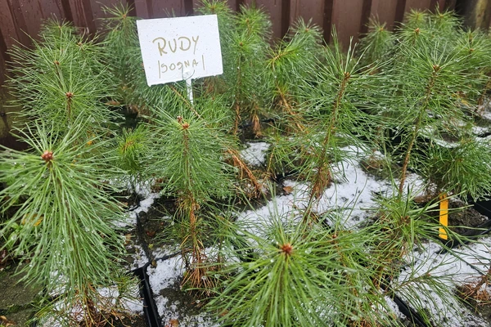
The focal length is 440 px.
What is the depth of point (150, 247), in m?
0.661
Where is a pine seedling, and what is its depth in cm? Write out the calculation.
Location: (191, 177)
Endpoints: (186, 114), (200, 285)
Apparent span = √((200 - 186)² + (285 - 114)²) = 172 px
Physical span ≈ 20.2 cm
Distance = focal length × physical span / apparent span = 440 × 20.2 / 172 = 51.7 cm
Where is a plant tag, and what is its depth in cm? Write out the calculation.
Location: (180, 48)
Endpoints: (141, 50), (219, 46)
Apparent span = √((219 - 141)² + (50 - 46)²) = 78 px
Physical span ≈ 11.5 cm
Distance = focal length × physical span / apparent span = 440 × 11.5 / 78 = 64.9 cm
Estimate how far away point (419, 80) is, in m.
0.567
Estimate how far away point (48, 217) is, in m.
0.410
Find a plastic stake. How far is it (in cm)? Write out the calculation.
Location: (443, 215)
Endpoints: (443, 193), (443, 239)
Apparent span = 239 - 193 = 46 px
Physical span ≈ 6.6 cm
Distance = focal length × physical span / apparent span = 440 × 6.6 / 46 = 63.1 cm
